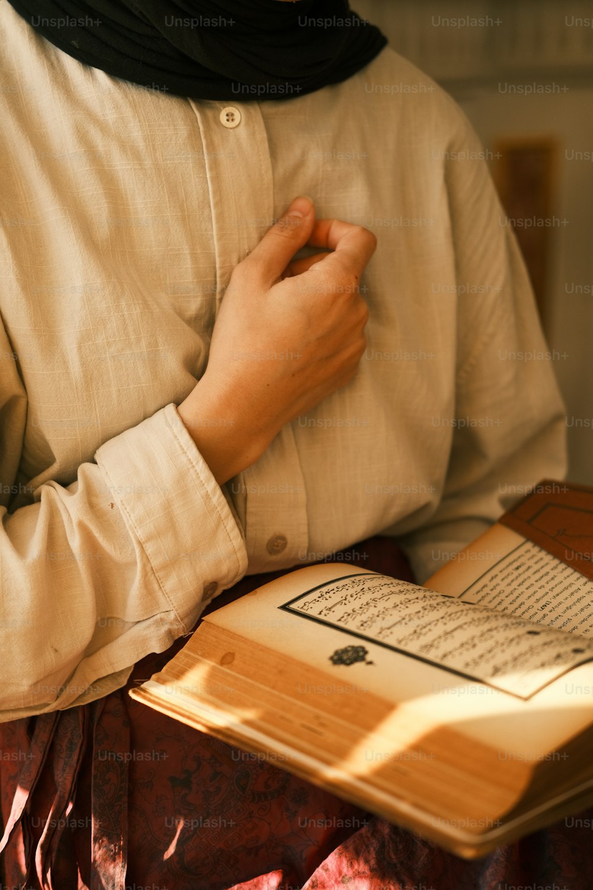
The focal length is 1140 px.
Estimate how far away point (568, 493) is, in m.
0.88
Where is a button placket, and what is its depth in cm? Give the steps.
Pixel: (232, 242)
Endpoints: (229, 107), (279, 566)
Span in pixels = sqrt((279 - 229)**2 + (566 - 107)**2) = 462 px
Physical span ~ 35.0 cm
Depth = focal length * physical span / span in pixels = 1140 * 35.0 / 462 = 86.4 cm
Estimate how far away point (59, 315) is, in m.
0.81
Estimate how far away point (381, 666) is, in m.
0.69
